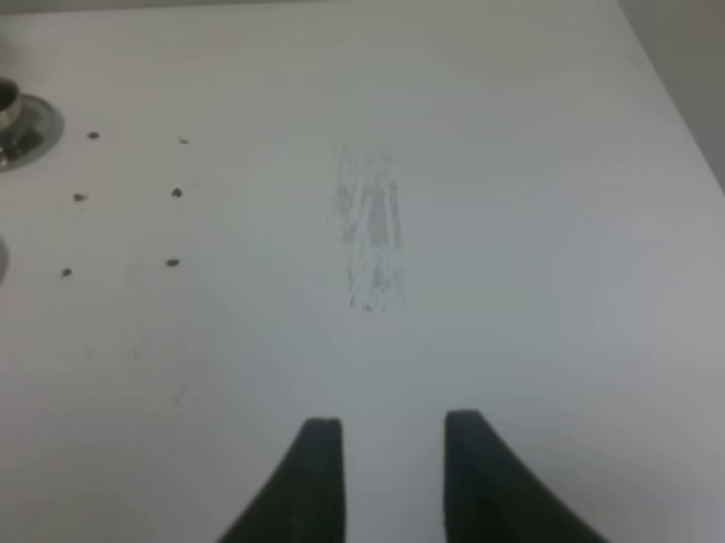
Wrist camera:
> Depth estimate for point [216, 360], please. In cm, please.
41.4
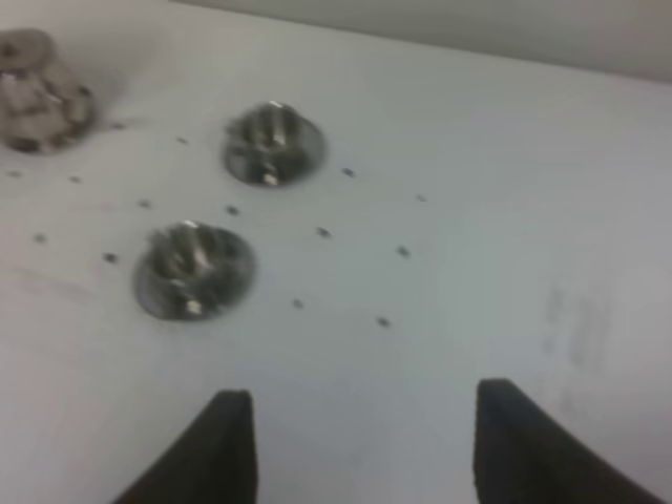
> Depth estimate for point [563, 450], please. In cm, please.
8.9
